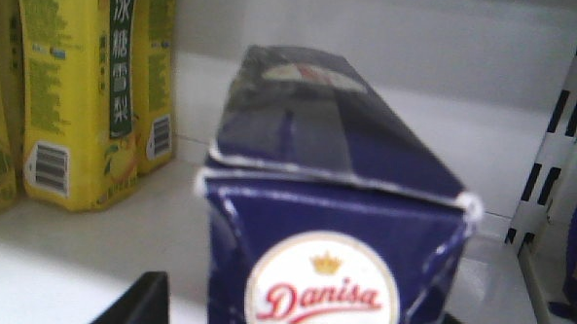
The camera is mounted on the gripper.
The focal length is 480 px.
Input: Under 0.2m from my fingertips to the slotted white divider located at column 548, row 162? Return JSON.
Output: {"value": false}
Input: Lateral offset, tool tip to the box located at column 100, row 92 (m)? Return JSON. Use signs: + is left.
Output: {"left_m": 0.09}
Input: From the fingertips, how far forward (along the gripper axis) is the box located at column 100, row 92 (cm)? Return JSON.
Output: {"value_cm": 18}
